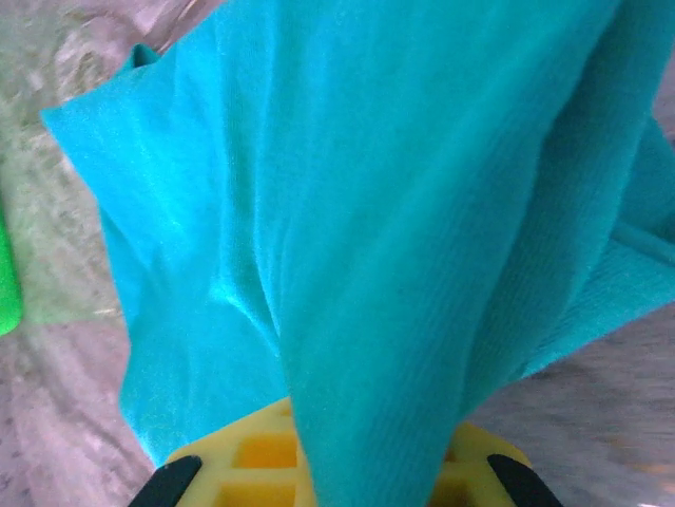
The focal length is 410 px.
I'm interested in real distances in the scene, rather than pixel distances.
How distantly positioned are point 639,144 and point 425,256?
0.053 metres

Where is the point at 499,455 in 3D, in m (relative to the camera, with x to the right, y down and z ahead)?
(0.025, 0.031, 0.063)

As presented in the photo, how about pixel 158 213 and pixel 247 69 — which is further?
pixel 158 213

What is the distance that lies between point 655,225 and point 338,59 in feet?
0.261

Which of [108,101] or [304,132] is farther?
[108,101]

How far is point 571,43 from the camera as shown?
0.071 m

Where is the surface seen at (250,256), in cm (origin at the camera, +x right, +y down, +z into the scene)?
(-3.0, 0.1, 14.1)

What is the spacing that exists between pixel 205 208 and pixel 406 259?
114 mm

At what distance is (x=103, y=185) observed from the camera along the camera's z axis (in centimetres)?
18.8

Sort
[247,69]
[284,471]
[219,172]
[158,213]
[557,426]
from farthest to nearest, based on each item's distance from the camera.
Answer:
[158,213] → [219,172] → [247,69] → [557,426] → [284,471]

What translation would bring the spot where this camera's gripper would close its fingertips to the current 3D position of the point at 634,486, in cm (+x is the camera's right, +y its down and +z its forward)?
(6.8, 1.9, 0.3)

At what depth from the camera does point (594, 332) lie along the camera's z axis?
0.088 m

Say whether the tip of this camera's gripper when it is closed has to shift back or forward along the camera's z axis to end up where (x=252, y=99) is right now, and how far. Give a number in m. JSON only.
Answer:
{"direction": "forward", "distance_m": 0.033}

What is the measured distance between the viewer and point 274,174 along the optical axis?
0.117m

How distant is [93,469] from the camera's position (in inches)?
14.31

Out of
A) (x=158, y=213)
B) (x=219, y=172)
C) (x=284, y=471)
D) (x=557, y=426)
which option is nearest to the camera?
(x=284, y=471)

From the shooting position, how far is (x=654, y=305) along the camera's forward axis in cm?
8.5

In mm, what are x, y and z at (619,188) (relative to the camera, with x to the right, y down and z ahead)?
(53, -12, 77)

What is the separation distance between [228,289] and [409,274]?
0.101m

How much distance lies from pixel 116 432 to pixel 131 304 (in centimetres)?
16.2

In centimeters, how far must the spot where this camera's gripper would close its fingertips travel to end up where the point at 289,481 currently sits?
3.6

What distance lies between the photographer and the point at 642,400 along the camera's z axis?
3.62 inches

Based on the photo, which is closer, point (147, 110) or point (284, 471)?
point (284, 471)

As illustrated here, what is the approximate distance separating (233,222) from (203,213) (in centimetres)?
2.6

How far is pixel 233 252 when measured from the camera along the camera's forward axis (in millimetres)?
145

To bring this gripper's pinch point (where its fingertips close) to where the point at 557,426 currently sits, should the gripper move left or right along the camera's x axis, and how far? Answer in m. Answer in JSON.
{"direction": "right", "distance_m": 0.055}

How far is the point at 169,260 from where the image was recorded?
0.184 m
